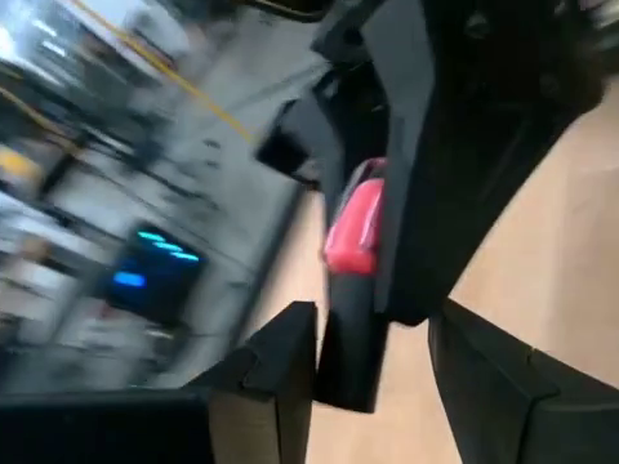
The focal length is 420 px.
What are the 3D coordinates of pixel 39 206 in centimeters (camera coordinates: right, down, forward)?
(-160.9, -14.9, 258.4)

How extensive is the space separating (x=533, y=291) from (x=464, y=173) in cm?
20.6

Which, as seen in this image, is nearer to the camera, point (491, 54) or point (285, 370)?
point (285, 370)

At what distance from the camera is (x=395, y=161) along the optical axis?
10.2 centimetres

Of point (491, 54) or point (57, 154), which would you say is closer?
point (491, 54)

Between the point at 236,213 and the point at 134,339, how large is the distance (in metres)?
0.969

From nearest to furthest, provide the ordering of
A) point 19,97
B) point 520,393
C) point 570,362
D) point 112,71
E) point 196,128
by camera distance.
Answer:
point 520,393, point 570,362, point 19,97, point 112,71, point 196,128

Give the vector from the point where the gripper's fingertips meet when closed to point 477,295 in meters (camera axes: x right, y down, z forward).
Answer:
(0.105, 0.026, 0.187)

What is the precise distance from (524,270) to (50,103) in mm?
3215

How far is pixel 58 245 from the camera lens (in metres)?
2.509

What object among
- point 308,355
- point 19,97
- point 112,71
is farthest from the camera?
point 112,71

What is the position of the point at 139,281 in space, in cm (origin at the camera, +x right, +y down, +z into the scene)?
(-93.6, 27.6, 237.0)

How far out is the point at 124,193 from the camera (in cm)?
297.2

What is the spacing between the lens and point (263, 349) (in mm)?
74

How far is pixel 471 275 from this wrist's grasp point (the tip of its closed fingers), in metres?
0.226

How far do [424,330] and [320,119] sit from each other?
0.725 feet

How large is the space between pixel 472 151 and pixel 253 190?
8.835 feet

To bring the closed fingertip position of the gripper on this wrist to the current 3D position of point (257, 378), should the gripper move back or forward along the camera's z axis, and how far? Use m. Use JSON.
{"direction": "back", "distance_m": 0.044}

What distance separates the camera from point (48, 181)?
2.661 m

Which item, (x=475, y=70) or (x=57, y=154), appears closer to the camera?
(x=475, y=70)

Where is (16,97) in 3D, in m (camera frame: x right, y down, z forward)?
(-1.779, -0.819, 2.644)

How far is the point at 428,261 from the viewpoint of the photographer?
0.101 meters

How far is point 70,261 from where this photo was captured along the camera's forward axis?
2.416 meters

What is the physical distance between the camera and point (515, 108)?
10.3 centimetres

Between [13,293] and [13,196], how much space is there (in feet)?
1.908

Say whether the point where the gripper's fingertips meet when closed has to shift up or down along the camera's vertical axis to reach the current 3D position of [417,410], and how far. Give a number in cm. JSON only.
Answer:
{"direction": "down", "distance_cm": 10.3}

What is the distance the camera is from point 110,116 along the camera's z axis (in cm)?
308.7
